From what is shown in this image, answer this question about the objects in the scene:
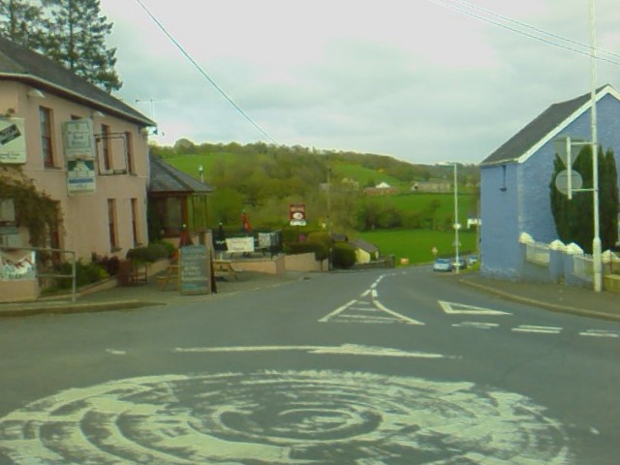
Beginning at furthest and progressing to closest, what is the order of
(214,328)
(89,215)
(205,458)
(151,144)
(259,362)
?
(151,144), (89,215), (214,328), (259,362), (205,458)

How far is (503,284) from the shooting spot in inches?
1135

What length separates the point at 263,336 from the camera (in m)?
13.2

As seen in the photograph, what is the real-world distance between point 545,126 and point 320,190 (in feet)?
150

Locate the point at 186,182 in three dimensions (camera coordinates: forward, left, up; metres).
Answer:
(37.78, 5.70, 2.30)

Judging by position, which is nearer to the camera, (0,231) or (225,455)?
(225,455)

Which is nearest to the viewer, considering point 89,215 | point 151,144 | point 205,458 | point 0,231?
point 205,458

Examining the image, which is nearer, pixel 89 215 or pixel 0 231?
pixel 0 231

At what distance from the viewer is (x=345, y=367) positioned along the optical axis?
33.7ft

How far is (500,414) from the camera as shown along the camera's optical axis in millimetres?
7750

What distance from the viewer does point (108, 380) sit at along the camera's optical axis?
9484 millimetres

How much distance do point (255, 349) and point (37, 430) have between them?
497 cm

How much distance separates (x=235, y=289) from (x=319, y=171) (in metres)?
51.5

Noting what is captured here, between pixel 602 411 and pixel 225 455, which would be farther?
pixel 602 411

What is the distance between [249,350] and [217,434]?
15.4ft

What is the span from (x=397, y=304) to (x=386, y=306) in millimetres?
784

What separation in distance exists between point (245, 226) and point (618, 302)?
2412 centimetres

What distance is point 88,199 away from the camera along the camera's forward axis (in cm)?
2622

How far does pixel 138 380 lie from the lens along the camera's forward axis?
9.45m

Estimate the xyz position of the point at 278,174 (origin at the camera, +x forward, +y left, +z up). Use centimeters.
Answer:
(7456, 287, 525)

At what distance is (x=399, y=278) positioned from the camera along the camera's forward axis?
127 ft

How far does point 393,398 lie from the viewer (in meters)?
8.45

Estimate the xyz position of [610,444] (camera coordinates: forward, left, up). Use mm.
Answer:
(6719, -2470, -1738)
